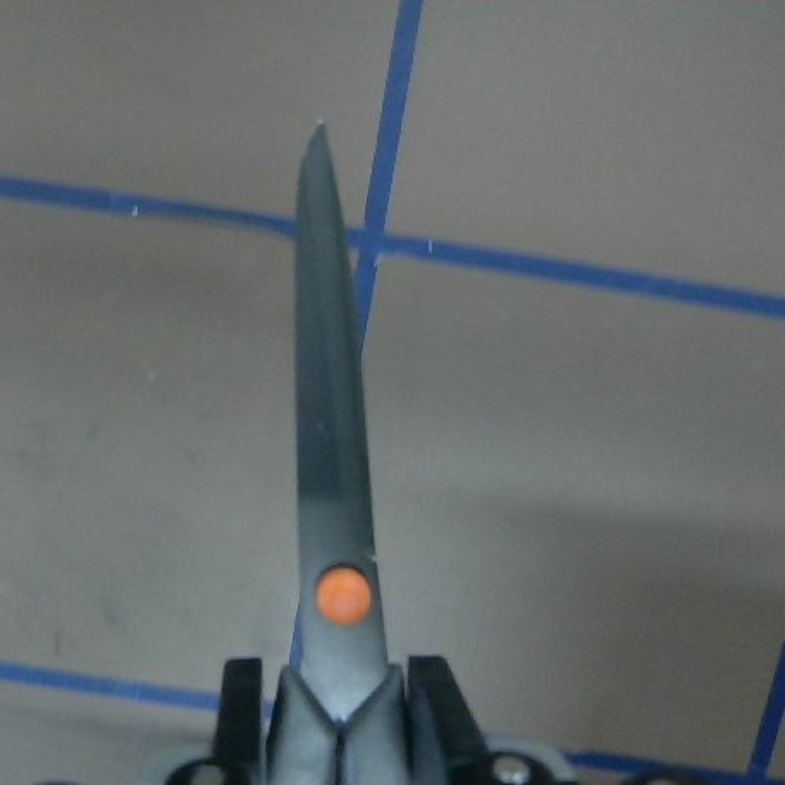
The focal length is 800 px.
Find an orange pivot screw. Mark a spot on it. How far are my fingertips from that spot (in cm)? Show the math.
Where the fingertips would meet: pixel (335, 704), depth ≈ 16.0 cm
Orange pivot screw: pixel (343, 594), depth ≈ 14.5 cm
Forward = object depth − fingertip depth = 14.5 − 16.0 = -1.5 cm
Right of the fingertips ≈ 0.0 cm
Down from the fingertips ≈ -2.5 cm
Distance = √(forward² + right² + down²) = √((-1.5)² + 0.0² + (-2.5)²) = 2.9 cm
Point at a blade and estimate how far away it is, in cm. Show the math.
Pixel: (343, 667)
Opposite edges: (296, 424), (364, 421)
Apparent span = √((364 − 296)² + (424 − 421)²) = 68 px
Real span ≈ 1.3 cm
Depth = focal length × real span / apparent span = 800 × 1.3 / 68 = 15.3 cm
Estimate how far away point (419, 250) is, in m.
0.362
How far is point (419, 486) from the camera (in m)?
0.382
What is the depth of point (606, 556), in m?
0.387
